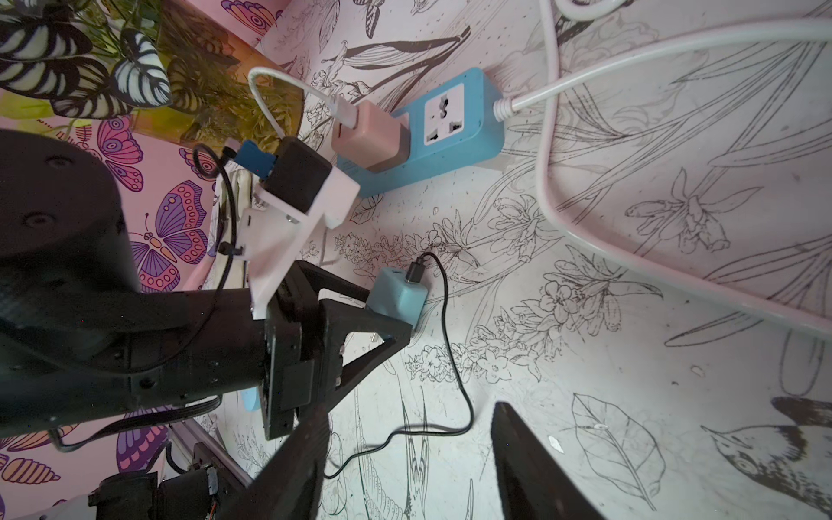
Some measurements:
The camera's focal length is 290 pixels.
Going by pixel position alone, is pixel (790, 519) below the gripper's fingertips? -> yep
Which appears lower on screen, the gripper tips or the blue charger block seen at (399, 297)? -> the gripper tips
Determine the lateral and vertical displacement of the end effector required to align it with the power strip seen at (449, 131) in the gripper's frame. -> 2.7 centimetres right, 6.9 centimetres up
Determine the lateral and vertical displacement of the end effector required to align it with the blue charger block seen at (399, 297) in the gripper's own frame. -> 0.8 centimetres left, 3.6 centimetres down
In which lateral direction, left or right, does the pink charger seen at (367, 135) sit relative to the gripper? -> left
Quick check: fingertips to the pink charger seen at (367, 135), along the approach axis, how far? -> 14.6 centimetres
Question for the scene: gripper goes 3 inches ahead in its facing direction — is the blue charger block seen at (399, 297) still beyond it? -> yep
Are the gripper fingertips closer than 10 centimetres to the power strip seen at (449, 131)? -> nope
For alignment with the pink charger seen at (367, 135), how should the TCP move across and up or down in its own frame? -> 3.0 centimetres left, 6.7 centimetres up
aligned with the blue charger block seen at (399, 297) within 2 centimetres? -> nope
